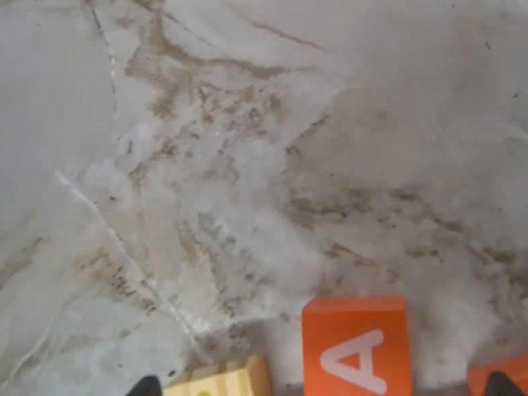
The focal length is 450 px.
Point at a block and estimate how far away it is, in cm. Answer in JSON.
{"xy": [357, 377], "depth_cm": 12.3}
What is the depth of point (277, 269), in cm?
14.7
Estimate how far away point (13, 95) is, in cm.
17.5
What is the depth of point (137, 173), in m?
0.16
